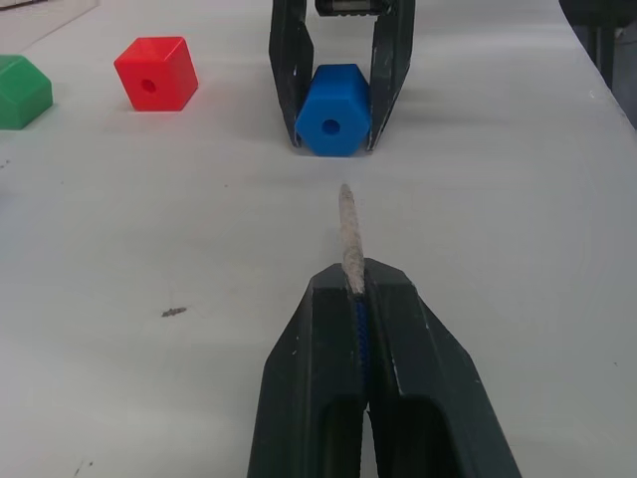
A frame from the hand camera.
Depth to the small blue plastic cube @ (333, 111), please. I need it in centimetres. Approx. 15.6 cm.
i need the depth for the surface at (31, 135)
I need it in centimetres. Approx. 21.9 cm.
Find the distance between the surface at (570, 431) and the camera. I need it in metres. Approx. 0.092 m.
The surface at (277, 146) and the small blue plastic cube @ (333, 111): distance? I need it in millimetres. Approx. 41 mm.
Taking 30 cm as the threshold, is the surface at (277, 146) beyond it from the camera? No.
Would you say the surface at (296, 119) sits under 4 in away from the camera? No.
